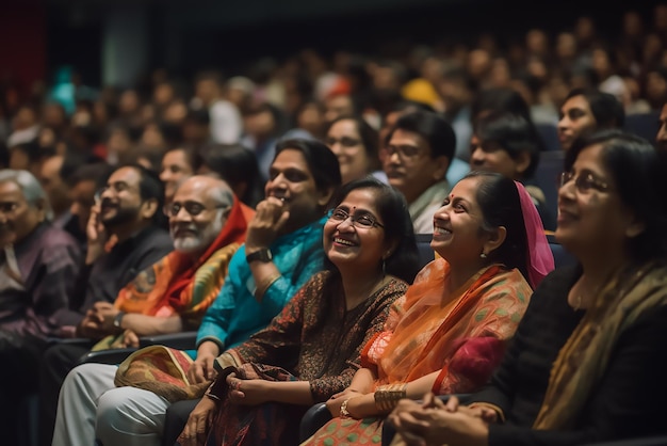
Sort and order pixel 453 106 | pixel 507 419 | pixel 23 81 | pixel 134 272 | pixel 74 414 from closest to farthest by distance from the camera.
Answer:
pixel 507 419 < pixel 74 414 < pixel 134 272 < pixel 453 106 < pixel 23 81

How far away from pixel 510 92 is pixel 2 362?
90.4 inches

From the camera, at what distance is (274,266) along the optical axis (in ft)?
10.7

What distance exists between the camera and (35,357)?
3854mm

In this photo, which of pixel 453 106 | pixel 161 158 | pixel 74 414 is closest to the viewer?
pixel 74 414

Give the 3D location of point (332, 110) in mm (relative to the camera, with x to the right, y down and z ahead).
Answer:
(-3, -602, 5695)

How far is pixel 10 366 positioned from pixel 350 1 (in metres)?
8.33

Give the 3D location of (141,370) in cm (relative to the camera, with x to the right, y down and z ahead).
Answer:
(-55, 42, 305)

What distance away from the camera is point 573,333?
2117mm

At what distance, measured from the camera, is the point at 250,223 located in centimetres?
332

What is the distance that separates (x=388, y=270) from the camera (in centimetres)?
289

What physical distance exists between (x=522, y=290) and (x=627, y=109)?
3382 mm

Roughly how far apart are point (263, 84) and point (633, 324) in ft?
24.3

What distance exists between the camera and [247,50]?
12570 millimetres

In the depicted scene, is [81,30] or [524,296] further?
[81,30]

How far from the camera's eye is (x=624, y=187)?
2080 mm

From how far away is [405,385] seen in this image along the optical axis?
2.41 m

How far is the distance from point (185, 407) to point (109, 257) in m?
1.21

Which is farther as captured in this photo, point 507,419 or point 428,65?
point 428,65

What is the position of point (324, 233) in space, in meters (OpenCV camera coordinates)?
(-0.02, 0.03, 2.91)

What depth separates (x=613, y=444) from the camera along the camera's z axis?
1.92 metres

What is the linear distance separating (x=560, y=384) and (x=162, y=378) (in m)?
1.37
